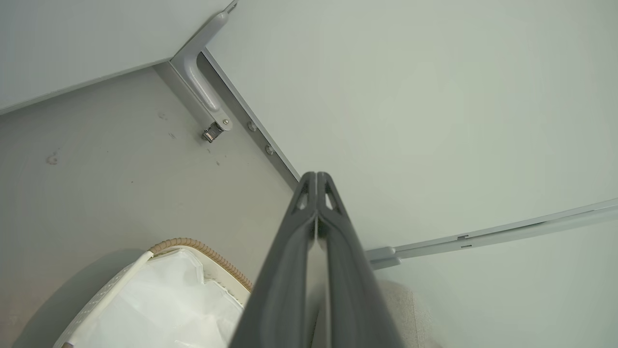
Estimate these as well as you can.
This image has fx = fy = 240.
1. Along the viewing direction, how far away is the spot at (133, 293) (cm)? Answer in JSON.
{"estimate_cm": 34.2}
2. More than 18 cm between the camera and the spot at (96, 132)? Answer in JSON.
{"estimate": true}
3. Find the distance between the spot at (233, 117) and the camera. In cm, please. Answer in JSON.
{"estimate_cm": 75.9}
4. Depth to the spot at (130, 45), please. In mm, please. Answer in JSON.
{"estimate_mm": 359}
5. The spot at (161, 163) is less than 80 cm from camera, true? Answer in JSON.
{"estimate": true}
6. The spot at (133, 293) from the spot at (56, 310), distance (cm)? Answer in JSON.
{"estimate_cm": 10.1}
